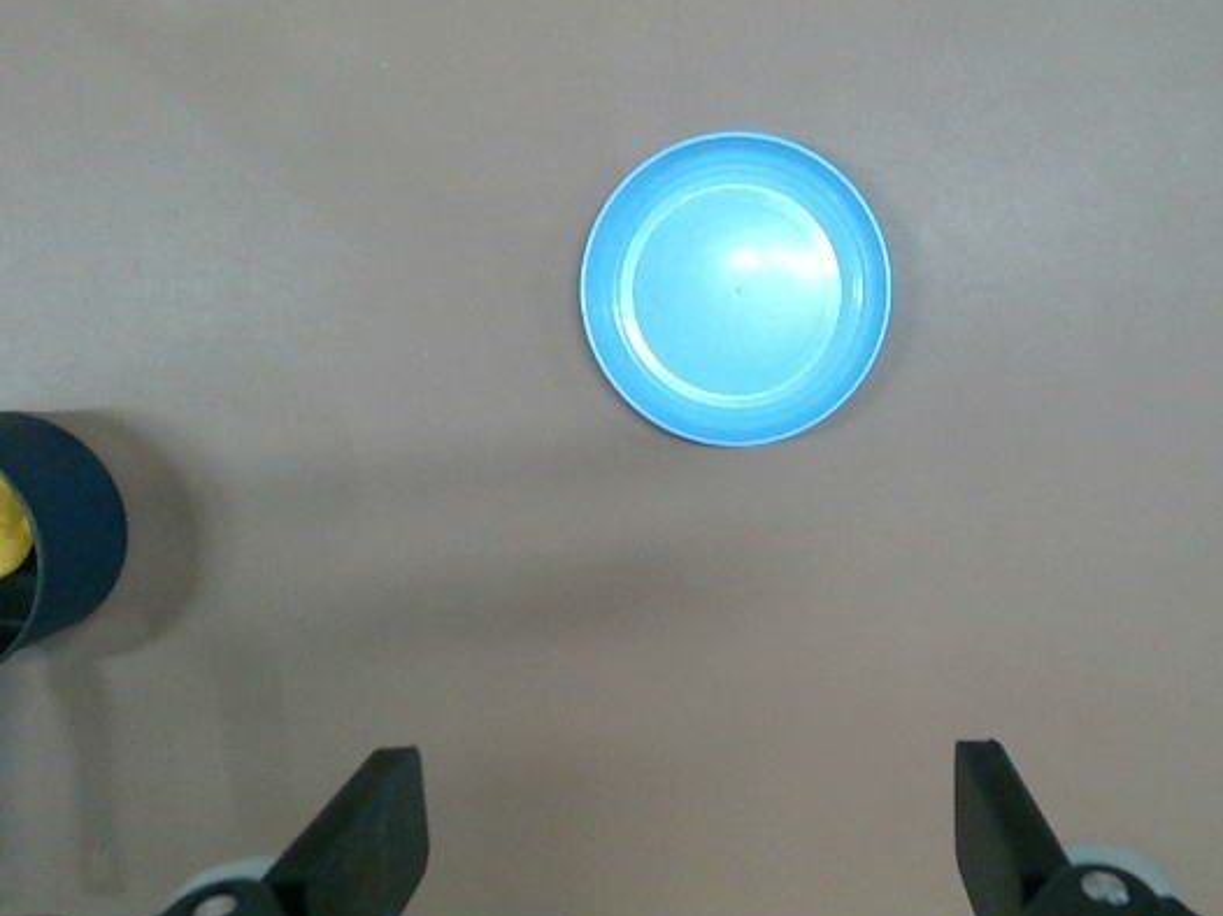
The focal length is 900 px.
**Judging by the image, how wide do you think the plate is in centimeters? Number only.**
19.8

